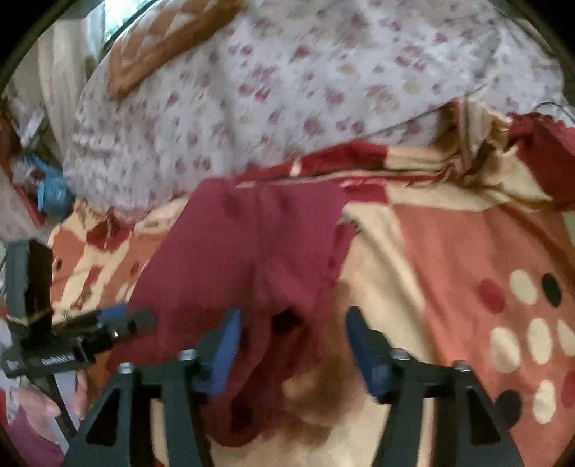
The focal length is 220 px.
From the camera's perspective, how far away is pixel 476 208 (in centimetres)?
19.1

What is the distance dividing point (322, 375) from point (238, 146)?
0.34m

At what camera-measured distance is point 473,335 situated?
115 mm

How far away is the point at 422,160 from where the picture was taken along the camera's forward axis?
0.25 metres

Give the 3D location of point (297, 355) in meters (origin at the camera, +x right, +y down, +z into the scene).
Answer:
(0.006, 0.075, 0.152)

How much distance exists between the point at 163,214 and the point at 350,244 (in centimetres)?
37.1

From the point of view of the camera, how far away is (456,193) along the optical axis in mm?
219

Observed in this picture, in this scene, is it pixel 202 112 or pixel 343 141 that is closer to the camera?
pixel 343 141

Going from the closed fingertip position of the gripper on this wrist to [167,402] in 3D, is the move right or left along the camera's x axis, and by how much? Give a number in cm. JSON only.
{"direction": "left", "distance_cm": 3.9}

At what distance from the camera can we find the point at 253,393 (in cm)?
13.3

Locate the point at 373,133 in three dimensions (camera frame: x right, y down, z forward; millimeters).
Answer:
(119, -172, 266)

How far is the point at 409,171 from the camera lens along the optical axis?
0.26 m

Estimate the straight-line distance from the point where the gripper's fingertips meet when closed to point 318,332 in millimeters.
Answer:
46

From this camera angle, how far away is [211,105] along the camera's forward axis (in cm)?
30.5

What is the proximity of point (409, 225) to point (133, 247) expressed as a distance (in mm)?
482

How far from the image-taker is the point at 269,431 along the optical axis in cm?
12.3

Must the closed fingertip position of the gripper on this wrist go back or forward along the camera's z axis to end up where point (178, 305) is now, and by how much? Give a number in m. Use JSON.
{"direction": "forward", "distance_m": 0.030}

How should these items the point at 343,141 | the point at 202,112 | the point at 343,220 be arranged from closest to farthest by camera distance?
the point at 343,220 < the point at 343,141 < the point at 202,112

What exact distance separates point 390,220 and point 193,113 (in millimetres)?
372

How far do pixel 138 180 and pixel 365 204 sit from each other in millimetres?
485

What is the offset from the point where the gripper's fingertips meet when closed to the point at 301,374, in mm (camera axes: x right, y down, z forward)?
(8, 51, 17)

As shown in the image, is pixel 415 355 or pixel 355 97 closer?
pixel 415 355

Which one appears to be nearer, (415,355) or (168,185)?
(415,355)

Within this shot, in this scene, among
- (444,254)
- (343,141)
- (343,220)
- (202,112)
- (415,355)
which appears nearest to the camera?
(415,355)

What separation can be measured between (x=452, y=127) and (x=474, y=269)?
0.712 feet

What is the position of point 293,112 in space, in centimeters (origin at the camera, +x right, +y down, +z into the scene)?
(0.6, -21.3, 28.4)

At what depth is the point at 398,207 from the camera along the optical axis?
23.2 centimetres
